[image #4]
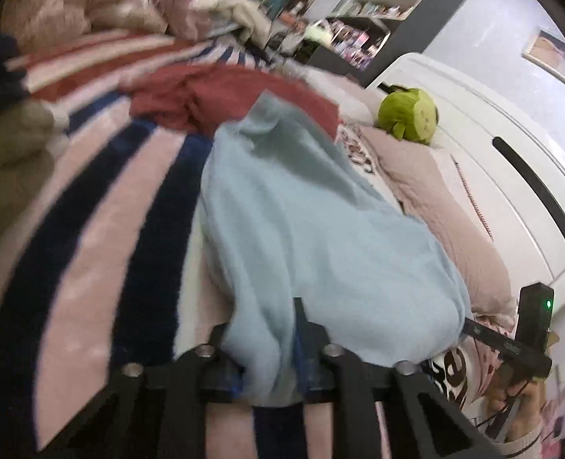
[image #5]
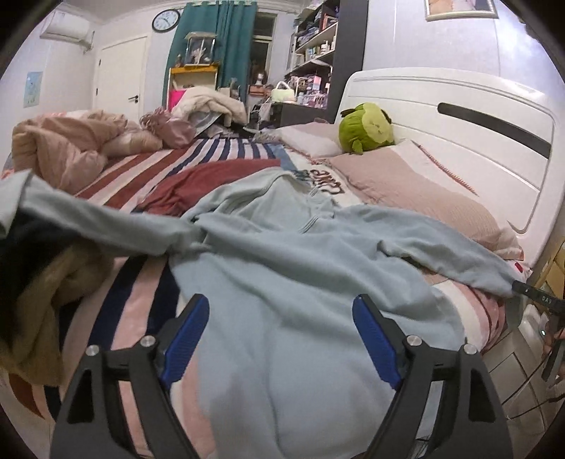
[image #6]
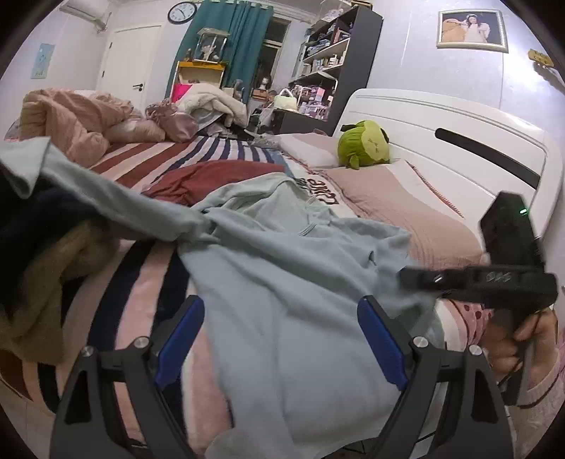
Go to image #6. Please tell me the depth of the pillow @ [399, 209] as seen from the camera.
49.0 cm.
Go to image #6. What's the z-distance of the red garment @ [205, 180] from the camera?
43.0 cm.
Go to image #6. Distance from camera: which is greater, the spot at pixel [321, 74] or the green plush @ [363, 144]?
The spot at pixel [321, 74].
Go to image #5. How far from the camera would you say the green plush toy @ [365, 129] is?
72.0 cm.
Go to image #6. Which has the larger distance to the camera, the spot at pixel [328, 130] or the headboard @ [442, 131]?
The spot at pixel [328, 130].
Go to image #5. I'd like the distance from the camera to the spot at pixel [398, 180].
51.9 cm.
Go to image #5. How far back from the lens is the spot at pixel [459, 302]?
25.0 cm.
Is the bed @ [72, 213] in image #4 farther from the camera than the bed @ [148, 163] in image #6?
No.
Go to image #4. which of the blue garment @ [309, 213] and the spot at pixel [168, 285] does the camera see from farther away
The blue garment @ [309, 213].
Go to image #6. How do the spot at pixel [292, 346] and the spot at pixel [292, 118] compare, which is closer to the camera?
The spot at pixel [292, 346].
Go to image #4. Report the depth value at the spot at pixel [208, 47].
72.7 cm.
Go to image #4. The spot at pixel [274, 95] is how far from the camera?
29.4 cm.
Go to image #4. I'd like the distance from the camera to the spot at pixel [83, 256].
9.8 cm.
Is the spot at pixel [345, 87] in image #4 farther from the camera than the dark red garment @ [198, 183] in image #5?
Yes.
